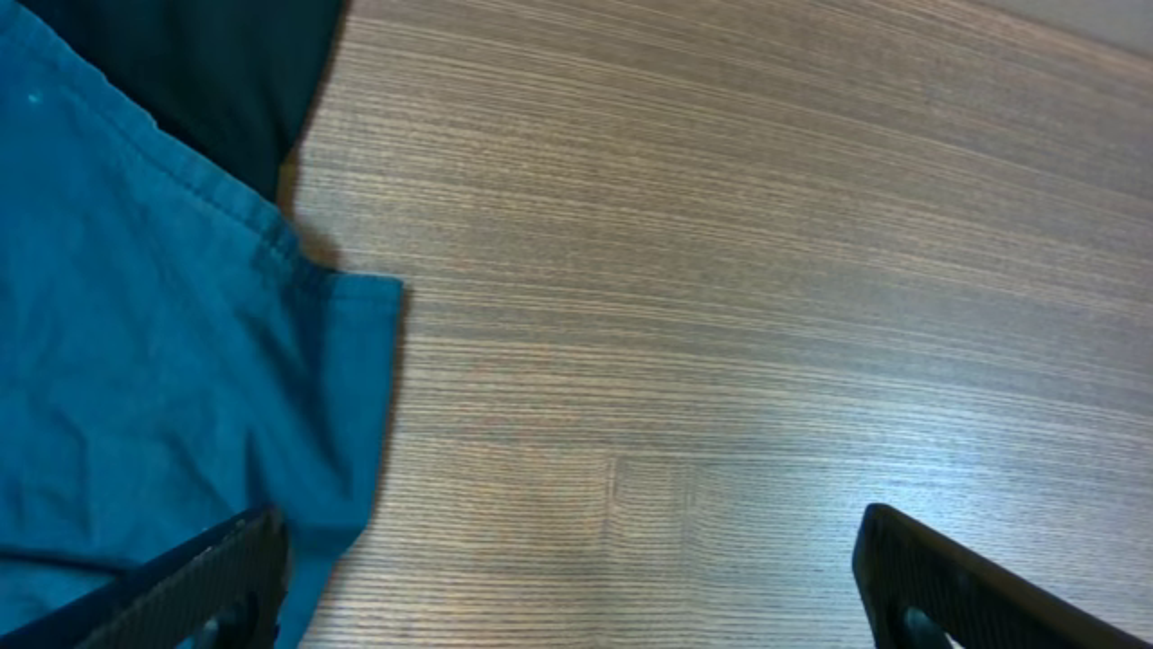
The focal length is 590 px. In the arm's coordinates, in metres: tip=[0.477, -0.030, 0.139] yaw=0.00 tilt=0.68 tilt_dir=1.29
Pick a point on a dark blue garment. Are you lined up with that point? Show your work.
Dark blue garment: at (146, 361)
Where the gripper would land if lowered vertically: (492, 475)
Error right in the picture ≈ -0.127 m
Error up in the picture ≈ 0.040 m
Picture right, in the arm's axes = (cos(yaw), sin(yaw)) = (cos(0.00), sin(0.00)) = (1.000, 0.000)
Picture up, in the arm's axes = (-sin(yaw), cos(yaw)) = (0.000, 1.000)
Move = error right × picture right + error up × picture up = -0.127 × (1.000, 0.000) + 0.040 × (0.000, 1.000) = (-0.127, 0.040) m
Goal = tip + move = (0.477, -0.030) + (-0.127, 0.040) = (0.350, 0.010) m
Distance to move = √((-0.127)² + 0.040²) = 0.133 m
Lined up (within 0.02 m)? 0.133 ≥ 0.02, so no
